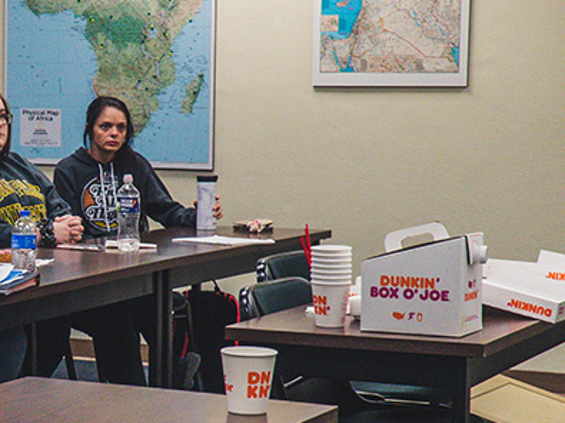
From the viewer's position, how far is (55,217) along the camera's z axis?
5226 millimetres

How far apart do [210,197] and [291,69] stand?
4.15 ft

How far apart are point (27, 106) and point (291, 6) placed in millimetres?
1537

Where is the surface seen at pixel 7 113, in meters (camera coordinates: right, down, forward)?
(-1.04, -0.37, 4.97)

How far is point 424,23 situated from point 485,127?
1.85 ft

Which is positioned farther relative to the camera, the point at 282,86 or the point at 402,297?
the point at 282,86

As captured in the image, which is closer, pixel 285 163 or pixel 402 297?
pixel 402 297

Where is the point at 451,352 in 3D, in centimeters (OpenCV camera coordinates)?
(37, 31, 286)

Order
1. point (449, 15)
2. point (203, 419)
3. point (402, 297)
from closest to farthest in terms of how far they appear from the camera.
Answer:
point (203, 419)
point (402, 297)
point (449, 15)

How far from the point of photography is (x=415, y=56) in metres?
6.06

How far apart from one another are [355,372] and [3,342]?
1.66 metres

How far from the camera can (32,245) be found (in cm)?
394

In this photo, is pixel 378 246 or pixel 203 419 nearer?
pixel 203 419

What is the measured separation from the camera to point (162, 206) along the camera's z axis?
18.6ft

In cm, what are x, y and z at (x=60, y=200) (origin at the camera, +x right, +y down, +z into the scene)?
(-91, -4, 536)

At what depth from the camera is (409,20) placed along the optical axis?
606cm

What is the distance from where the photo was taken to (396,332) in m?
2.97

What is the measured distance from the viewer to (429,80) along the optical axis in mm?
6044

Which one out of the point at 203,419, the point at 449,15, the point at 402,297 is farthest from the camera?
the point at 449,15

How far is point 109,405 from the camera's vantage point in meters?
2.31

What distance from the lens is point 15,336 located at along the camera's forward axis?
4283mm

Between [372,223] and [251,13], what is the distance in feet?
3.90

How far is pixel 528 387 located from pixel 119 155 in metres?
2.13
